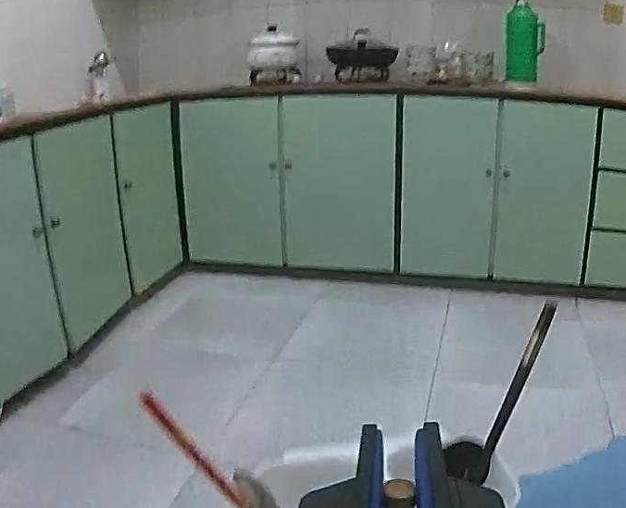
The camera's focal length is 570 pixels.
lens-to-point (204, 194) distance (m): 2.4
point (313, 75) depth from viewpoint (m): 2.6
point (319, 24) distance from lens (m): 2.5
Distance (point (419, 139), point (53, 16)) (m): 1.7
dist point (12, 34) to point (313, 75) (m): 1.4
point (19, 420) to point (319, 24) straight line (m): 2.1
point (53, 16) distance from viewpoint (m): 2.2
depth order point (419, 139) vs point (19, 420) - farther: point (419, 139)
